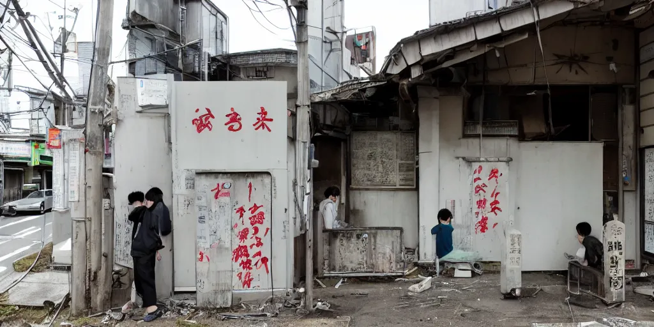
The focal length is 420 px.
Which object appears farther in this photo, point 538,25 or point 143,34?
point 143,34

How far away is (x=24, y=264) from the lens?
10047 mm

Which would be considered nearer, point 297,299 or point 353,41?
point 297,299

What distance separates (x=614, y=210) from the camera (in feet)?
29.7

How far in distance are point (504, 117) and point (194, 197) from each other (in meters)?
6.68

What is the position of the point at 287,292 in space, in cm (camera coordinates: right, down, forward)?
(-62, 204, 670)

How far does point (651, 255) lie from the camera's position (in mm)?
8422

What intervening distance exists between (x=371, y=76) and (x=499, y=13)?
8.77ft

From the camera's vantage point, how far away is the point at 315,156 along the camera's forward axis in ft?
33.3

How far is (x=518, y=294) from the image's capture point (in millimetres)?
6879

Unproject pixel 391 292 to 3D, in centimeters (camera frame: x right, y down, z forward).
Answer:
(113, 227, 747)

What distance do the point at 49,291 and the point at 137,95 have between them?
3.94 metres

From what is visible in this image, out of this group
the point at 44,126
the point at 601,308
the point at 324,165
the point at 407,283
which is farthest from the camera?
the point at 44,126

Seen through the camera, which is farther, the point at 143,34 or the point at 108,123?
the point at 143,34

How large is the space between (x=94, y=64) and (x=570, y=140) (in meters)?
9.34

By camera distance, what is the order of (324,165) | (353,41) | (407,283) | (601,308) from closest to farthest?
(601,308) < (407,283) < (324,165) < (353,41)

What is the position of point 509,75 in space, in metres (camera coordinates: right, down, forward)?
(3.84, -1.85, 8.95)

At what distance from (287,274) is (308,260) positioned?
2.15 feet

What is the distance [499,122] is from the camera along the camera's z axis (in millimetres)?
8859

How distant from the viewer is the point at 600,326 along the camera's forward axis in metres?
5.60

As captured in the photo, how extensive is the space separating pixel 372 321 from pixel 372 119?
5195 mm

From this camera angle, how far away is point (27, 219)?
832 inches

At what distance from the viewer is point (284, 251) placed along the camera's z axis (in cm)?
665
